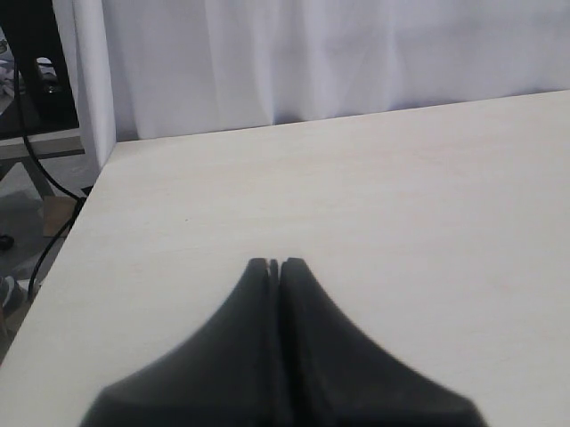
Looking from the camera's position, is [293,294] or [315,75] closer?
[293,294]

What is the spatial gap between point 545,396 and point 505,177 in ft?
0.92

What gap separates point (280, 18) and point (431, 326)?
17.35 inches

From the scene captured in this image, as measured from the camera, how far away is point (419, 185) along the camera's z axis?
508 mm

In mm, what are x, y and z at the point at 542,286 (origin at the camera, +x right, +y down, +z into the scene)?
(213, 76, 363)

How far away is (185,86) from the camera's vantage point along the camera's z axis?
637 mm

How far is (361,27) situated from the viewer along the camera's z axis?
0.62 metres

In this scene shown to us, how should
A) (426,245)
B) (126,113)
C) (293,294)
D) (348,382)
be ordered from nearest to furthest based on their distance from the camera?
1. (348,382)
2. (293,294)
3. (426,245)
4. (126,113)

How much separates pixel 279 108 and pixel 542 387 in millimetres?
500

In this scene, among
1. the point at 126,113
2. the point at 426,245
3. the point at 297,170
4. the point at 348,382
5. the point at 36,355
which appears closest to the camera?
the point at 348,382

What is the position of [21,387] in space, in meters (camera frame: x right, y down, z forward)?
(-0.192, 0.143, 0.325)

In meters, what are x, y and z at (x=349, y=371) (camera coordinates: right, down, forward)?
(0.010, 0.026, 0.064)

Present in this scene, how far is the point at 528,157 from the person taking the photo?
540mm

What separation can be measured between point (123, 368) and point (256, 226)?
190 mm

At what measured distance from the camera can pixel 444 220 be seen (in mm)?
449

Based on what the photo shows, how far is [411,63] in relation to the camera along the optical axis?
672 millimetres

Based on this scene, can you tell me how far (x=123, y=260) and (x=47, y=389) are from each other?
140mm

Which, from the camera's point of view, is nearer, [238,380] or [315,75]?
[238,380]

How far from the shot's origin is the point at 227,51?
2.001ft

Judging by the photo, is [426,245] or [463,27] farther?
[463,27]

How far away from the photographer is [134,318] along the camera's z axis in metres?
0.37

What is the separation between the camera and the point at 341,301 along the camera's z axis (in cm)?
36.8

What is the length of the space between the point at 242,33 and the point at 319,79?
5.10 inches
